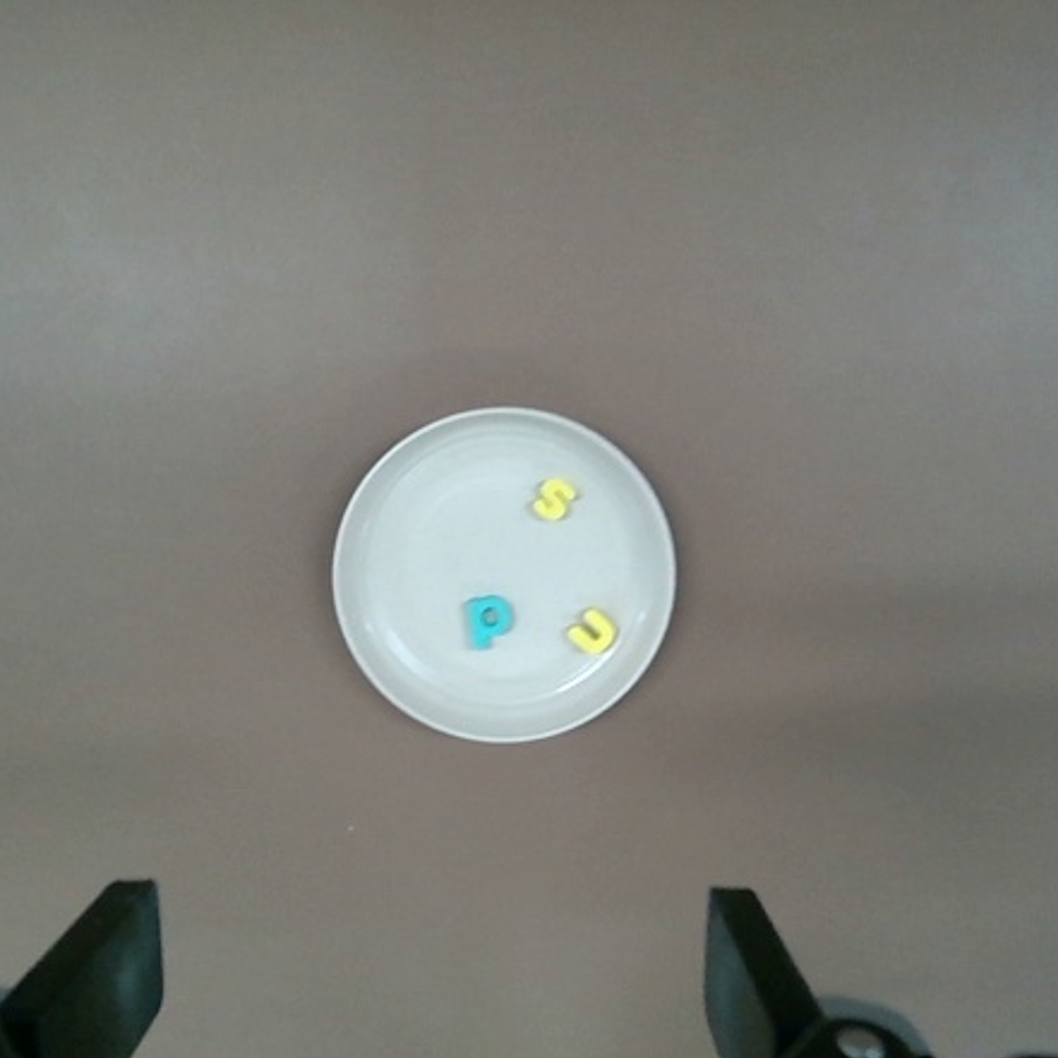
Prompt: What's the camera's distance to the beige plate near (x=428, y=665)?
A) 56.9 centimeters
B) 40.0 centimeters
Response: A) 56.9 centimeters

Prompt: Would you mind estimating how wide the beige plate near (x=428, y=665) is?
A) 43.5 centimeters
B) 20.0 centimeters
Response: B) 20.0 centimeters

